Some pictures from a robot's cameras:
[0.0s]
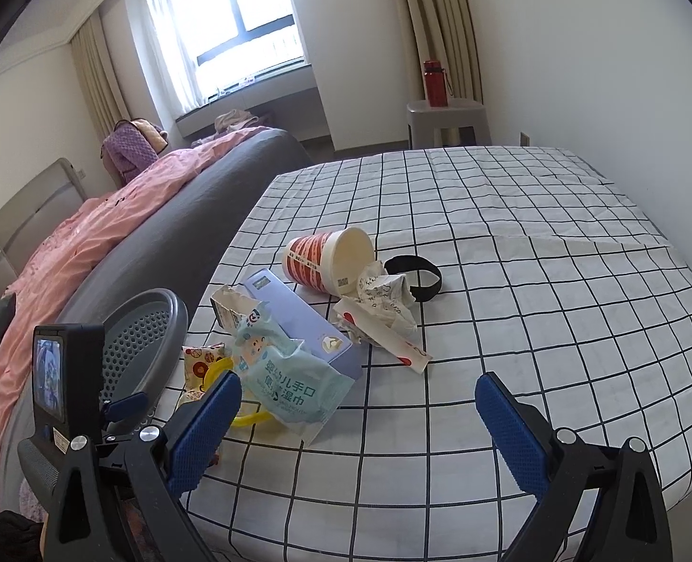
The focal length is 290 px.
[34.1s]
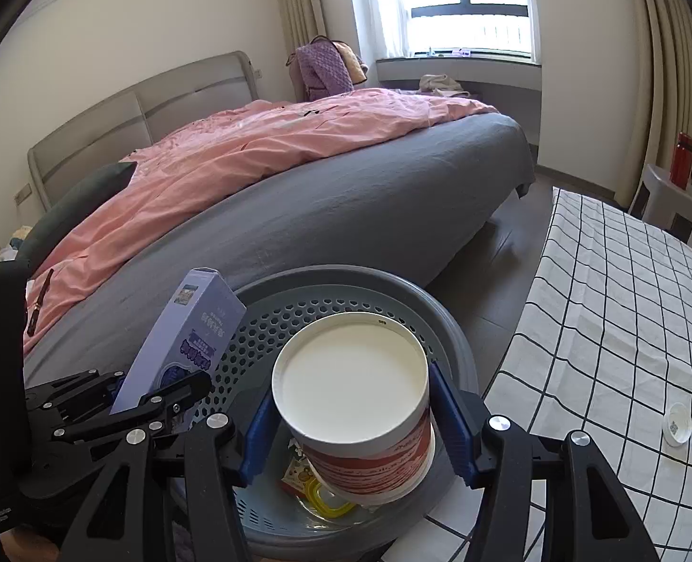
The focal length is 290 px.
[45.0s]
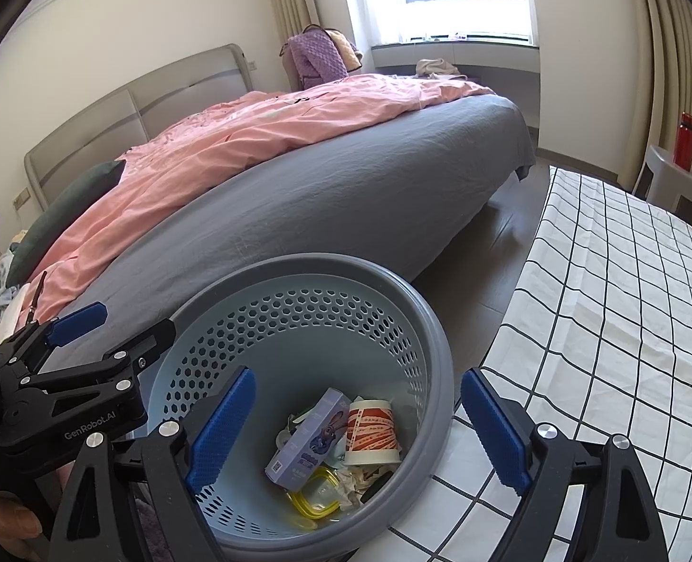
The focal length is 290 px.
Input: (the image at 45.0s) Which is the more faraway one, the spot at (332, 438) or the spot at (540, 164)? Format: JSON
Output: {"estimate": "spot at (540, 164)"}
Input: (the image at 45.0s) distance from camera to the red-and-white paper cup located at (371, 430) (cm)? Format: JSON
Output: {"estimate_cm": 30.0}
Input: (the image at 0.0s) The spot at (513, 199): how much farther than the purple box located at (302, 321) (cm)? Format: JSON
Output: {"estimate_cm": 13.6}
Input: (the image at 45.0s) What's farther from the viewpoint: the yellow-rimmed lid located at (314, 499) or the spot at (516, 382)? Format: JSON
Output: {"estimate": "yellow-rimmed lid located at (314, 499)"}
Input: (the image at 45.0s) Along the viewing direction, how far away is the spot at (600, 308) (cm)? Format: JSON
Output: {"estimate_cm": 18.1}
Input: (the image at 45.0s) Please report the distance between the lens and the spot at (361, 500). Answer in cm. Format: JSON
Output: {"estimate_cm": 27.4}
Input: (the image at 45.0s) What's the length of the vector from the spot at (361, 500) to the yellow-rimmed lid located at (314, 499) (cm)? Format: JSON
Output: {"estimate_cm": 7.9}
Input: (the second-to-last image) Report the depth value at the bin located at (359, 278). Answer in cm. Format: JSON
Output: {"estimate_cm": 28.6}
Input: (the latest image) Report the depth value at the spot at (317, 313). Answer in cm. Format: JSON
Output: {"estimate_cm": 31.5}
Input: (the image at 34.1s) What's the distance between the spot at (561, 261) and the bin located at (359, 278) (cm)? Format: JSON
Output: {"estimate_cm": 22.5}
